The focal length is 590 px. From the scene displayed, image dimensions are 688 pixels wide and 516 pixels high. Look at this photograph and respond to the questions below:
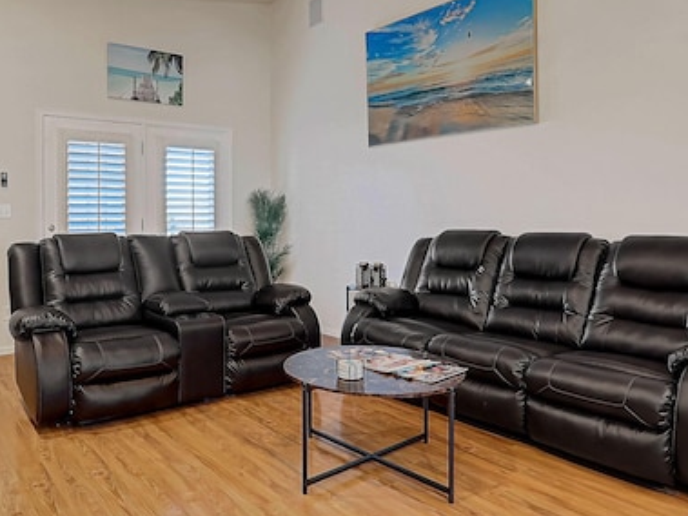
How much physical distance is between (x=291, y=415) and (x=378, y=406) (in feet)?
1.93

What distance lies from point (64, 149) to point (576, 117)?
4221mm

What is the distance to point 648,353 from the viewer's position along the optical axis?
10.6 ft

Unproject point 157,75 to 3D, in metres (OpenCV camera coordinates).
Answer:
(-1.90, -1.85, 5.68)

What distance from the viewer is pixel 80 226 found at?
526 centimetres

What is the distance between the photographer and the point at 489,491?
2785mm

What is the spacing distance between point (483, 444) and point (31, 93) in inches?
181

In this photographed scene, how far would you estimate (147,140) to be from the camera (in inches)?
222

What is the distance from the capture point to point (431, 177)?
4.89m

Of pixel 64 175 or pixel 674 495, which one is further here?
pixel 64 175

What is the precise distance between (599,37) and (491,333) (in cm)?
195

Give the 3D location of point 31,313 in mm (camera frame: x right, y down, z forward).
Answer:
(-1826, 328, 3268)

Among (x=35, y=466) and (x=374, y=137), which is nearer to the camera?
(x=35, y=466)

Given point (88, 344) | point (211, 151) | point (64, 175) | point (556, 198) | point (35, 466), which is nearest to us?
point (35, 466)

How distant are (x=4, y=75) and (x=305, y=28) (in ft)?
9.76

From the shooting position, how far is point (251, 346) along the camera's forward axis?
394cm

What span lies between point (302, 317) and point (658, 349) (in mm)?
2131

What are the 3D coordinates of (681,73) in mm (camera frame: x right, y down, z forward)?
(1855, -1039, 3534)

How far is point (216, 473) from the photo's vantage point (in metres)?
2.83

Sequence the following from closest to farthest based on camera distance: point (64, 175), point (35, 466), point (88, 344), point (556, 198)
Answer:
point (35, 466) → point (88, 344) → point (556, 198) → point (64, 175)

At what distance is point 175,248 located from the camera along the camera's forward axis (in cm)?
441

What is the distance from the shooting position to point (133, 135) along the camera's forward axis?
18.2 feet

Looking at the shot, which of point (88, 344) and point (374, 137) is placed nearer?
point (88, 344)
